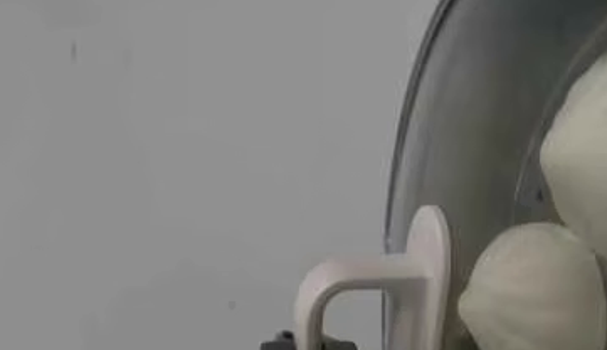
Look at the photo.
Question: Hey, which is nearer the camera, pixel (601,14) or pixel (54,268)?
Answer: Pixel (601,14).

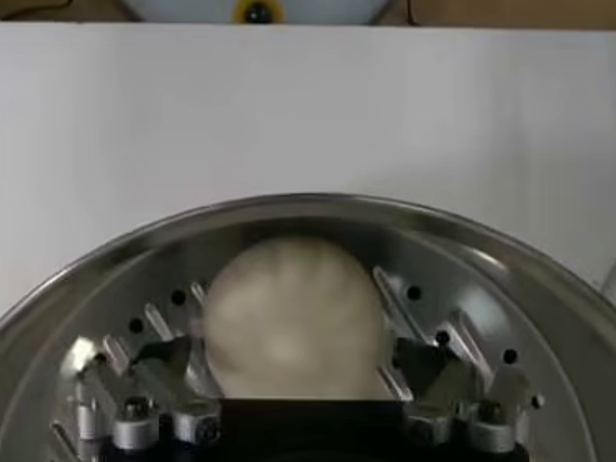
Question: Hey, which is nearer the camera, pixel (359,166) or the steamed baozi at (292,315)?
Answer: The steamed baozi at (292,315).

